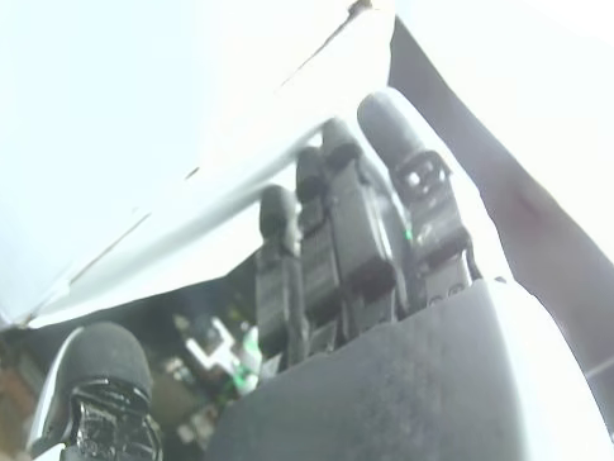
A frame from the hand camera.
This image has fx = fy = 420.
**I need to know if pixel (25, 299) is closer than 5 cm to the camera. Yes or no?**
no

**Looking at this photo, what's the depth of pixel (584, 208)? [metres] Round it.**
Roughly 0.41 m.

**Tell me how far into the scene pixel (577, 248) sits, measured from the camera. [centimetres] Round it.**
42 cm.

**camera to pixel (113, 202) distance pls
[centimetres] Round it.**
That's 11 cm.

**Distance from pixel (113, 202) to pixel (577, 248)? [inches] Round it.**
Somewhere around 18 in.

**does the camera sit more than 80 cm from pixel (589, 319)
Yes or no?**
no

